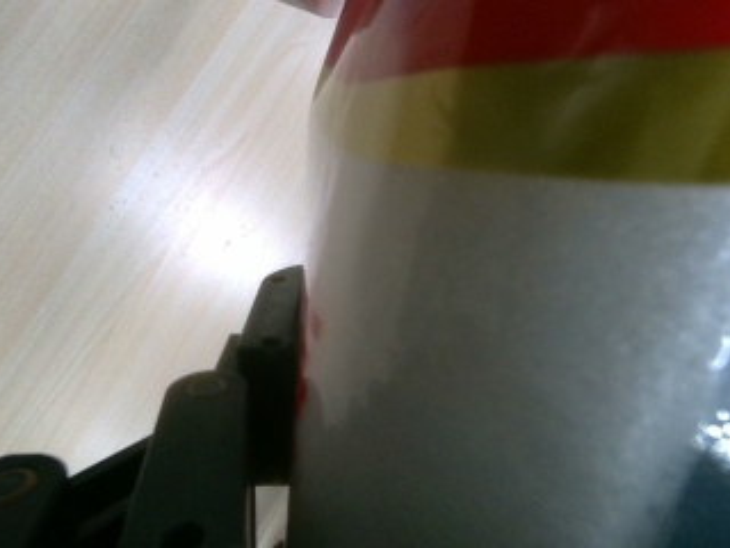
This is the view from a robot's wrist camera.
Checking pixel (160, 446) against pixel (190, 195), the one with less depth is pixel (160, 446).
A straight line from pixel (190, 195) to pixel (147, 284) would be 6.0cm long.
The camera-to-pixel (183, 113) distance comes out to 24.1cm.
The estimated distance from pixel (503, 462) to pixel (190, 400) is 4.5cm.
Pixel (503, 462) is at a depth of 5.8cm.
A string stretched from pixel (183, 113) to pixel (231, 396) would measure 20.5cm.
